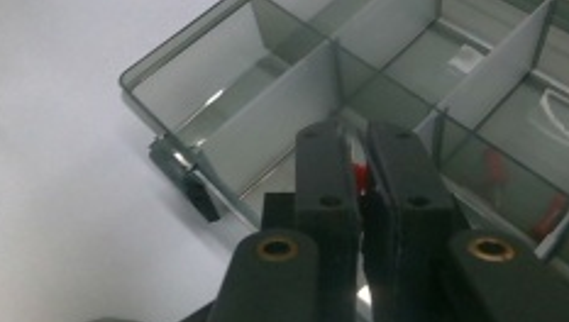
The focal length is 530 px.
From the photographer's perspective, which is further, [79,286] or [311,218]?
[79,286]

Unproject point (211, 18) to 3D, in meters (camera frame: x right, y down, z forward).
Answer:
(-0.029, -0.057, 0.209)

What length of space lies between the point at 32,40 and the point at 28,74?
2.4 cm

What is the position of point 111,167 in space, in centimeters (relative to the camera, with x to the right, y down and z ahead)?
(-7.4, 0.2, 23.0)

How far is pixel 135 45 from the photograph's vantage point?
265mm

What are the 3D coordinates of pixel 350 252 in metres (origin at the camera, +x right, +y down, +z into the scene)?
(0.009, 0.013, 0.076)

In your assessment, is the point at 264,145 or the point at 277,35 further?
the point at 277,35

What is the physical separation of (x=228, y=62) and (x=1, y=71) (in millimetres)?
128

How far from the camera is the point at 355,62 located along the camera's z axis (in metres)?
0.184

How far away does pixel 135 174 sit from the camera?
22.5 cm

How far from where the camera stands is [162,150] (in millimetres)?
185

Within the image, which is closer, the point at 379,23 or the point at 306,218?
the point at 306,218

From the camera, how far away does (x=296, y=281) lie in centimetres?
6.5

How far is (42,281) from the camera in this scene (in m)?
0.209

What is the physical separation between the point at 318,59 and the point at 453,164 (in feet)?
0.198

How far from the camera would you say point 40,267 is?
8.37 inches

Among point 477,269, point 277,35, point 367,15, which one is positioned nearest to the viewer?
point 477,269

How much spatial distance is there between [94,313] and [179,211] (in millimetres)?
47

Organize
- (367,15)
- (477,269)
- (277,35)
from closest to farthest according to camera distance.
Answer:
(477,269) → (367,15) → (277,35)

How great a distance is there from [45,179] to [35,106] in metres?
0.044

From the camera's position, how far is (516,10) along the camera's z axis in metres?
0.223

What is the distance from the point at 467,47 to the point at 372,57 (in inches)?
1.77

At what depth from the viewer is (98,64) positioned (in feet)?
0.863
